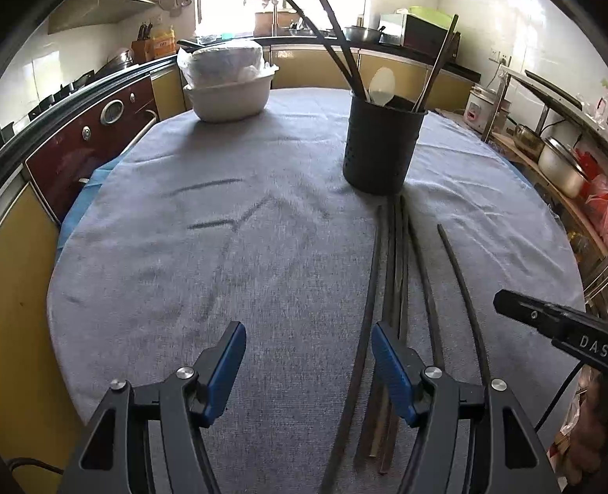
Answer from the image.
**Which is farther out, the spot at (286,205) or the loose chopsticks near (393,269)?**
The spot at (286,205).

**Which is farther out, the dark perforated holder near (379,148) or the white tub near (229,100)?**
The white tub.

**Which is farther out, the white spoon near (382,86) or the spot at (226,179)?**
The spot at (226,179).

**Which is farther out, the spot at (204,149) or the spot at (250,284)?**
The spot at (204,149).

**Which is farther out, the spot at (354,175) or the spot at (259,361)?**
The spot at (354,175).

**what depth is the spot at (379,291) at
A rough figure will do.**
175 mm.

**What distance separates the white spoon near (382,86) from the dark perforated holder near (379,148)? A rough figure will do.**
83 mm.

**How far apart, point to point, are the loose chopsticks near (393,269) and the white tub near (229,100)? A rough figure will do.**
382 mm.

